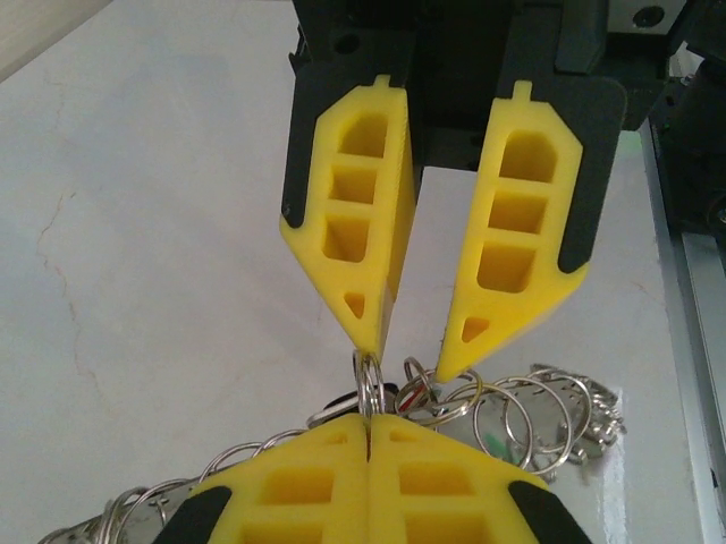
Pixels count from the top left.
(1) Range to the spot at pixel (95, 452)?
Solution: The distance from the camera to the spot at pixel (95, 452) is 25.3 centimeters.
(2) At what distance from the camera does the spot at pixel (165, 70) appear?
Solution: The spot at pixel (165, 70) appears at a camera distance of 51.8 centimeters.
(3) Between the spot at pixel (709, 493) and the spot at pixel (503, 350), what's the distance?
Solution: The direct distance between the spot at pixel (709, 493) and the spot at pixel (503, 350) works out to 11.9 centimeters.
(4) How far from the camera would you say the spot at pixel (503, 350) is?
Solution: The depth of the spot at pixel (503, 350) is 27.3 centimeters.
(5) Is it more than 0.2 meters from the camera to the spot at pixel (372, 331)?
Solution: No
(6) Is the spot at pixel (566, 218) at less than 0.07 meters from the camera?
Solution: No
